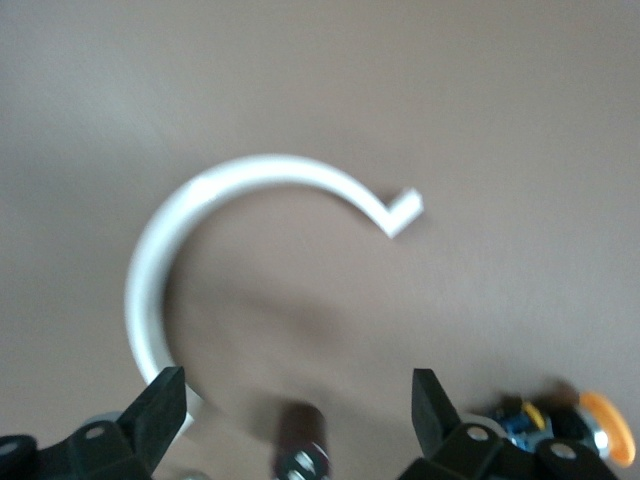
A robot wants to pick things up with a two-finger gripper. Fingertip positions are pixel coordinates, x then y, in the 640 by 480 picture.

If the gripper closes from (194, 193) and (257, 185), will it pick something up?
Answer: No

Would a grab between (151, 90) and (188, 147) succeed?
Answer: No

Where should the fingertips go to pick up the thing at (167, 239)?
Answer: [[209, 162], [242, 216]]

